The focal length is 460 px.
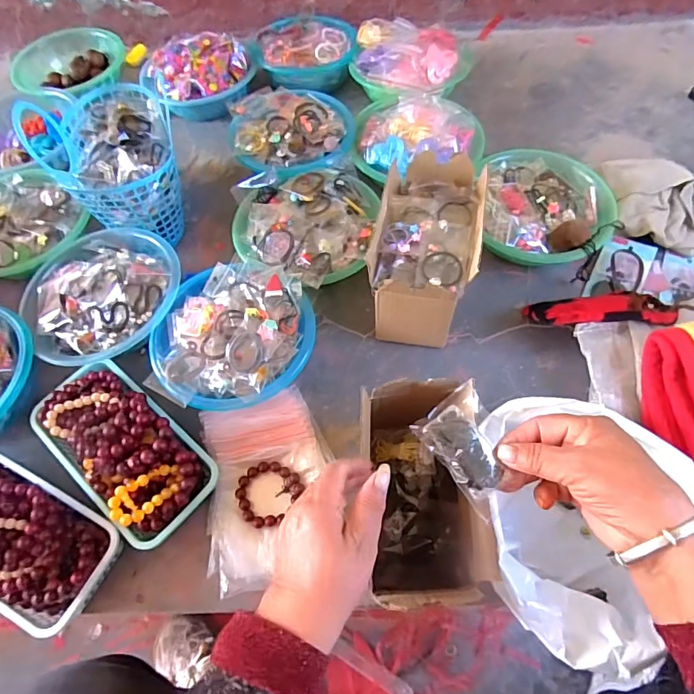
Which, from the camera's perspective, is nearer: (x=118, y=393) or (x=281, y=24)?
(x=118, y=393)

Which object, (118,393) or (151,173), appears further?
(151,173)

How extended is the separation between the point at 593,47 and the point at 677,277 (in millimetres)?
661

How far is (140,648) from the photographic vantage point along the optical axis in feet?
2.260

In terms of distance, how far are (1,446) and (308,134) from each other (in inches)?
26.43

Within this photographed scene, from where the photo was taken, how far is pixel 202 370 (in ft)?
1.993

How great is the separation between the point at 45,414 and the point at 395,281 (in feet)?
1.538

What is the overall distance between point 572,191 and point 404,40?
479mm

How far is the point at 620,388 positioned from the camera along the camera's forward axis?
2.005 feet

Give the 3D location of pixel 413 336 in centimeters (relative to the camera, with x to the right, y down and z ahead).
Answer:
(9.6, -1.6, 66.4)

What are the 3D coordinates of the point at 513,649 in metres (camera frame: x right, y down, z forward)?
(0.245, 0.445, 0.674)

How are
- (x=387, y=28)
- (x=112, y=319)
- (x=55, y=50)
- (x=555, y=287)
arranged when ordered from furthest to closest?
(x=55, y=50), (x=387, y=28), (x=555, y=287), (x=112, y=319)

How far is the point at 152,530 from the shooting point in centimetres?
54.6

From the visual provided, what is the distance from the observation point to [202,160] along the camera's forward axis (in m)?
0.912

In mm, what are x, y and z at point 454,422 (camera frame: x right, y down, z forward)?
(79, 56, 340)

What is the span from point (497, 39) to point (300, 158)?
0.681 metres

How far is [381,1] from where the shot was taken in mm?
1050

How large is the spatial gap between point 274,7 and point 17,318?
887 mm

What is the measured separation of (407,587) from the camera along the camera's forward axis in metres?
0.474

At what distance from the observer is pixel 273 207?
74.1 centimetres

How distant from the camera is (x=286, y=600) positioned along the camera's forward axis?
29.3cm

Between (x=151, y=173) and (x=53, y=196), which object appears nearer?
(x=151, y=173)

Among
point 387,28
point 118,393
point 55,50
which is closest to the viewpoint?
point 118,393
